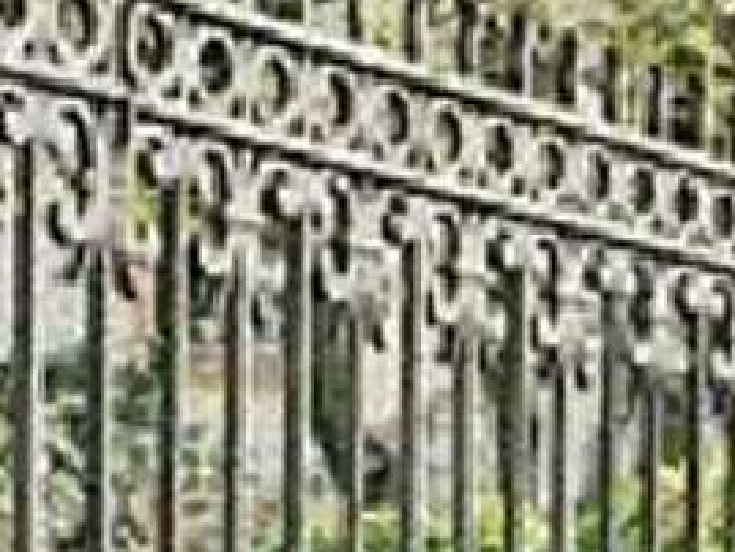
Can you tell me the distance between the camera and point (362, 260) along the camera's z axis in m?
12.0

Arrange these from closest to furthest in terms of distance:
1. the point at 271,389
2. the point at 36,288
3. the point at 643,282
the point at 36,288, the point at 643,282, the point at 271,389

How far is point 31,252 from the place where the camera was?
35.1 feet

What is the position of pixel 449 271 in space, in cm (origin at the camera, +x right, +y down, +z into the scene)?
(12, -1, 1245)

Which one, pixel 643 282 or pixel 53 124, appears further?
pixel 643 282

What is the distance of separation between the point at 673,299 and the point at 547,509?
68cm

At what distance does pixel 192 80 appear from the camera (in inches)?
446

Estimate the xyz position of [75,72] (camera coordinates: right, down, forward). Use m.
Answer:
(-0.37, -0.26, 10.84)

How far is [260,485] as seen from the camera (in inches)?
904

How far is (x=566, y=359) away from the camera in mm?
13023

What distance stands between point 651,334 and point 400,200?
1343mm

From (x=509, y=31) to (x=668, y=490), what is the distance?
79.7 inches

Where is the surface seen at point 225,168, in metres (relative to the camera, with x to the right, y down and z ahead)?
(-0.19, -0.14, 11.45)

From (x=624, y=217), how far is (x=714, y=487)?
288 centimetres

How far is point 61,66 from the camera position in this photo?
10.8 m

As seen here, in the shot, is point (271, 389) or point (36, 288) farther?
point (271, 389)

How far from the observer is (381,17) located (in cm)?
1277

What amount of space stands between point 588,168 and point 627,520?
2024mm

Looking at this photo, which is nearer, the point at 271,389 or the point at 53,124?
the point at 53,124

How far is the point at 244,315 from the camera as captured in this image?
1147 cm

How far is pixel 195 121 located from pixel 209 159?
151mm

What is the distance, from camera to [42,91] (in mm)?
10760

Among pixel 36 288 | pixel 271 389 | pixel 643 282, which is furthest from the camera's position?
pixel 271 389
